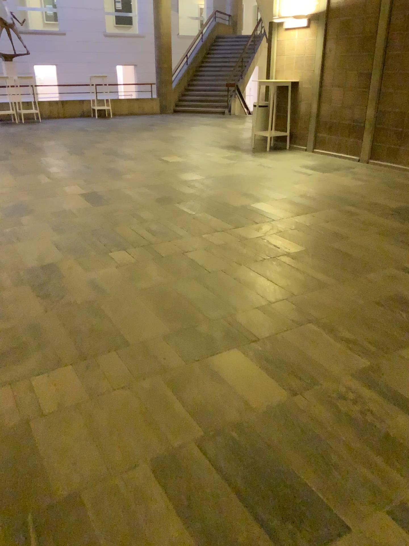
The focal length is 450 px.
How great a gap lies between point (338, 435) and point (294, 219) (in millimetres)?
2896

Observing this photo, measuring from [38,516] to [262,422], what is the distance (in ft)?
2.95

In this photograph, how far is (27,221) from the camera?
14.3 ft

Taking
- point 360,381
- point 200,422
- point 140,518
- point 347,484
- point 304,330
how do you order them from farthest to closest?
point 304,330, point 360,381, point 200,422, point 347,484, point 140,518

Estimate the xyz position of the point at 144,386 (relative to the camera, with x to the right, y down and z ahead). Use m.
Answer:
(-0.27, 0.56, 2.11)

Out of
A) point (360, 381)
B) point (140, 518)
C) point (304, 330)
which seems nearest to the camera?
point (140, 518)

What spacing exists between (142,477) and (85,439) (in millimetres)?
314

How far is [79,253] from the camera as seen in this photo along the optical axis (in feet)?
11.8

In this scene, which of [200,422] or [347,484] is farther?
[200,422]

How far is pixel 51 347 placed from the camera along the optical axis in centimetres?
240

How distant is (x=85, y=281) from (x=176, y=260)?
2.38ft

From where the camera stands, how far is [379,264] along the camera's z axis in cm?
343

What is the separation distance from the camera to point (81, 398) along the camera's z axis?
2.03 metres

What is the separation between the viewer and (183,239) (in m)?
3.94

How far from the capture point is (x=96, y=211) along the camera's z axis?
4.68 metres

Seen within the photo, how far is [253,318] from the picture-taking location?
8.84ft

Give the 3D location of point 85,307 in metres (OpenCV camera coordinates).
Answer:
(-0.73, 0.25, 2.80)

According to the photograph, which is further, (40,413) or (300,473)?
(40,413)

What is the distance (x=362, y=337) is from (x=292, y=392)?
67 cm

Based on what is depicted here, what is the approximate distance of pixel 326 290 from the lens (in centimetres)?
303

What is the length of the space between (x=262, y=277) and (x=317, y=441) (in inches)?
60.8

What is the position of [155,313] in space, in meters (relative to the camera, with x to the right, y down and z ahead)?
(-0.29, 0.28, 2.74)

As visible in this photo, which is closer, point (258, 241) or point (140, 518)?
point (140, 518)
